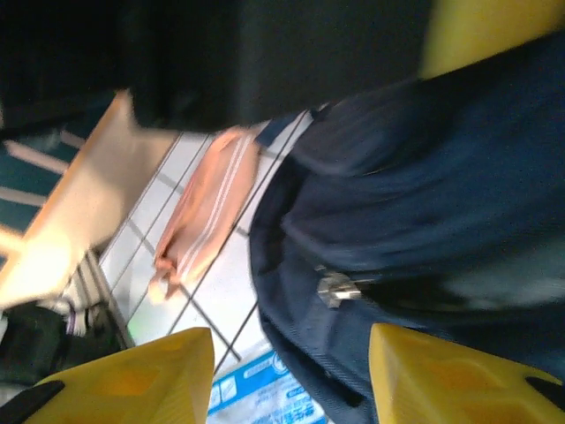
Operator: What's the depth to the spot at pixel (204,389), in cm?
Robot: The spot at pixel (204,389) sits about 9 centimetres away.
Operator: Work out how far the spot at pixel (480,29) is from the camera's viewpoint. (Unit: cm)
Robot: It's 6 centimetres away.
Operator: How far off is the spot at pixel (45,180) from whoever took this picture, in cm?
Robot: Estimated at 63 centimetres.
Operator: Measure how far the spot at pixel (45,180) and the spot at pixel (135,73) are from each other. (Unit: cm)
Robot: About 70 centimetres, straight-line.
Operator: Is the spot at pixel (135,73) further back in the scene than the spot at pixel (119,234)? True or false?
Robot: False.
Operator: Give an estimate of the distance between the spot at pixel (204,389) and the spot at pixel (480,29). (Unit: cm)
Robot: The distance is about 10 centimetres.
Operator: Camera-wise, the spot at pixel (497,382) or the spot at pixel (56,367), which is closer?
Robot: The spot at pixel (497,382), by the look of it.
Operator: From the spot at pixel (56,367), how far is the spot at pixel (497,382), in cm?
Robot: About 47 centimetres.
